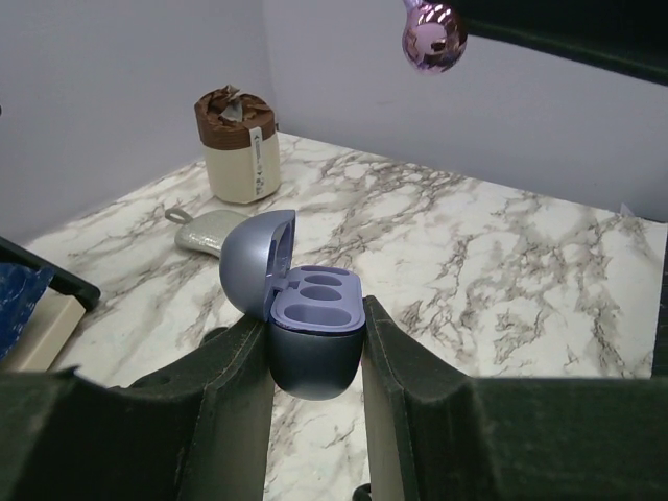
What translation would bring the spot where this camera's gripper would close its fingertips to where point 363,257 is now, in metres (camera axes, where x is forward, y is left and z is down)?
(0.346, -0.039, -0.017)

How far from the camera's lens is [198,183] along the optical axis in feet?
2.198

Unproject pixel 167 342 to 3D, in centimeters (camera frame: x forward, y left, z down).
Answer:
(39.9, 16.6, 8.6)

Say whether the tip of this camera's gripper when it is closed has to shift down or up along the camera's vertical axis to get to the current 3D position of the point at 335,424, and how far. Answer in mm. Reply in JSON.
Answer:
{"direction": "down", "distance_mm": 116}

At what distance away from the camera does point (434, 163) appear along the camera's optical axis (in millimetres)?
723

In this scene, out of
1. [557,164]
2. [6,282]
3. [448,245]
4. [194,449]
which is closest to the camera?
[194,449]

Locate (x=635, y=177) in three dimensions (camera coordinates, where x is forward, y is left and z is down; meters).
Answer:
(0.559, -0.413, -0.107)

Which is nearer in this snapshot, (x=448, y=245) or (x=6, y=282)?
(x=6, y=282)

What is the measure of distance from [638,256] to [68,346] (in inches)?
24.84

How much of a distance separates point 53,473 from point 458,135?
0.707 metres

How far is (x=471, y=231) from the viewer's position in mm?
531

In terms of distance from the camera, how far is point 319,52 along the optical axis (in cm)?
74.1

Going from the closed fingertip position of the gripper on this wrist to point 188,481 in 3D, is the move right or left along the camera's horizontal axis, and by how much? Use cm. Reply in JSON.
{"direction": "left", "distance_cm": 1.7}

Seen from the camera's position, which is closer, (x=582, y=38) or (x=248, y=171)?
(x=582, y=38)

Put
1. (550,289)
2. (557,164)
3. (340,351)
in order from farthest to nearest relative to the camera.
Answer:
1. (557,164)
2. (550,289)
3. (340,351)

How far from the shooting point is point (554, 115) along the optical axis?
57.2 cm

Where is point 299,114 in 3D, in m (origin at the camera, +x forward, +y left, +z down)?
(0.848, 0.079, -0.293)

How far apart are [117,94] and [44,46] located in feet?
0.338

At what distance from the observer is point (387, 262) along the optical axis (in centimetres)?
48.6

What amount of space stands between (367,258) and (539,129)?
0.336 m

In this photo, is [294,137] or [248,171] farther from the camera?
[294,137]

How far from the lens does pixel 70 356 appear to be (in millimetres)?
391

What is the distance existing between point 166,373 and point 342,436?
267mm

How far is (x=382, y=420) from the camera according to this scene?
8.0 centimetres

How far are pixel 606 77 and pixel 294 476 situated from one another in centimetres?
58.3

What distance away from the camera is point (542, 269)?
46.4 cm

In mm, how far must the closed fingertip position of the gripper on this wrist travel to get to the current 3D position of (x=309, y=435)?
210
